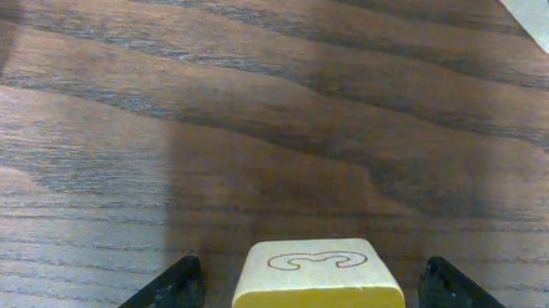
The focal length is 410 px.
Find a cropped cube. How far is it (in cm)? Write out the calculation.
Position in the image: (318, 297)
Endpoints: (233, 300), (403, 300)
Size in the image = 403 - 233 = 170 px
Actual size ~ 2.8 cm
Distance from the camera = focal length * actual size / size in the image = 410 * 2.8 / 170 = 6.8 cm
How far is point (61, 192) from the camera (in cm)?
9.6
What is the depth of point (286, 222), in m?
0.098
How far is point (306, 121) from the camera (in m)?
0.098
